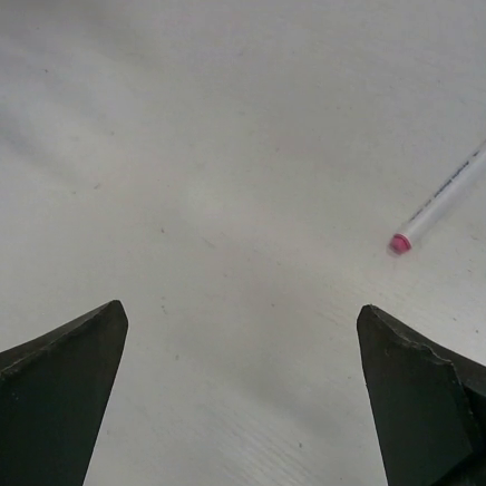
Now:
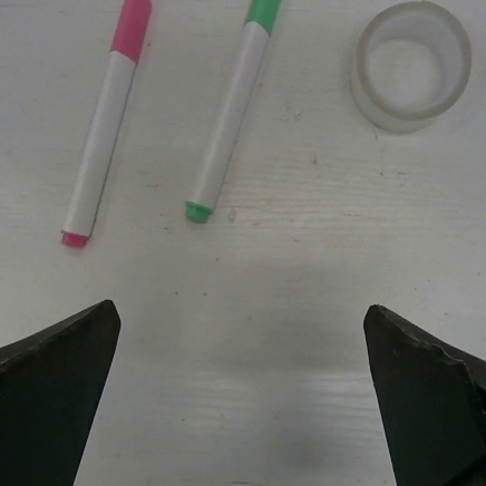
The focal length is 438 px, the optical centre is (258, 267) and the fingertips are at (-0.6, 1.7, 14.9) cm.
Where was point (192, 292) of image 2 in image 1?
[467, 325]
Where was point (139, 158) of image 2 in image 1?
[472, 215]
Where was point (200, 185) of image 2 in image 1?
out of view
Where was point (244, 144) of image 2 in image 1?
out of view
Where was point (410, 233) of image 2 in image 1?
out of view
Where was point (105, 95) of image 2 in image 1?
[475, 163]
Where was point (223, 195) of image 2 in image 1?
out of view
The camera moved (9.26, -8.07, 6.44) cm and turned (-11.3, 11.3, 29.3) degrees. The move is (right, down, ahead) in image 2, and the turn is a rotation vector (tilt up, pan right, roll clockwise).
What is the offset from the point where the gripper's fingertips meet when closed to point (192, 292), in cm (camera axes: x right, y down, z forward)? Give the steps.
Same point in image 1: (467, 325)
Lens distortion: small
Without the rotation = (467, 325) rotated by (11.3, -11.3, -29.3) degrees = (355, 158)
Parallax in x = 355 - 192 = 163 px
Pixels from centre = 355 - 258 = 97 px
Depth = (focal length * move right - pixels from centre * move ahead) / parallax = (438 * 9.26 - 97 * 6.44) / 163 = (4055.88 - 624.68) / 163 = 3431.2 / 163 = 21.1 cm
Right of the camera = (x - centre x) * depth / focal length = (192 - 258) * 21.1 / 438 = -3.2 cm
Down from the camera = (y - centre y) * depth / focal length = (292 - 267) * 21.1 / 438 = 1.2 cm
From the fingertips = (right, down, depth) - fingertips = (-3.2, 1.2, 21.1) - (-0.6, 1.7, 14.9) = (-2.6, -0.5, 6.2) cm
Would closing now pinch that exact spot? no
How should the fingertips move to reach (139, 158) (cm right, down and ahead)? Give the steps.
Same point in image 1: (472, 215)
Lens distortion: small
Without the rotation = (472, 215) rotated by (11.3, -11.3, -29.3) degrees = (314, 55)
Parallax in x = 314 - 139 = 175 px
Pixels from centre = 314 - 258 = 56 px
Depth = (focal length * move right - pixels from centre * move ahead) / parallax = (438 * 9.26 - 56 * 6.44) / 175 = (4055.88 - 360.64) / 175 = 3695.24 / 175 = 21.1 cm
Right of the camera = (x - centre x) * depth / focal length = (139 - 258) * 21.1 / 438 = -5.7 cm
Down from the camera = (y - centre y) * depth / focal length = (158 - 267) * 21.1 / 438 = -5.3 cm
From the fingertips = (right, down, depth) - fingertips = (-5.7, -5.3, 21.1) - (-0.6, 1.7, 14.9) = (-5.1, -7.0, 6.2) cm
Would closing now pinch that exact spot? no
